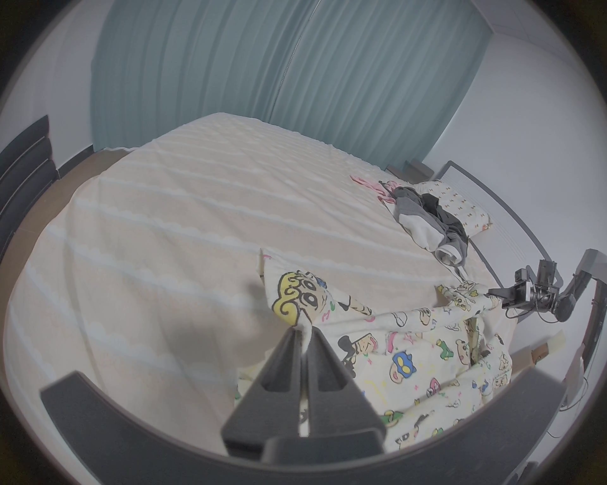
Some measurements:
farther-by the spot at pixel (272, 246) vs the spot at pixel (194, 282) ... 78 millimetres
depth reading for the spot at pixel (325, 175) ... 520 millimetres
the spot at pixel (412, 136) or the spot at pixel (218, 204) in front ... The spot at pixel (218, 204)
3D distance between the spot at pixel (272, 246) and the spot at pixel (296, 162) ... 383 millimetres
